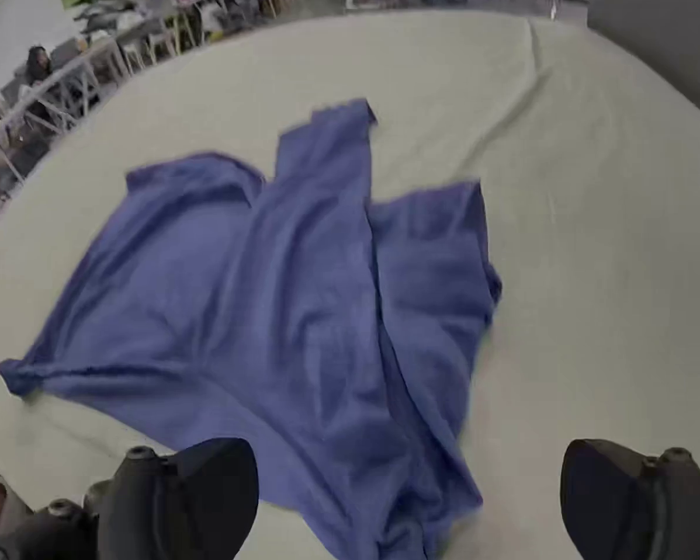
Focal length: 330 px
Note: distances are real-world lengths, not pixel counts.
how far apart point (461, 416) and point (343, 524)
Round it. 10 centimetres.
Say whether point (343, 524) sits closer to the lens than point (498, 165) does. Yes.
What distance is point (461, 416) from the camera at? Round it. 18 centimetres.
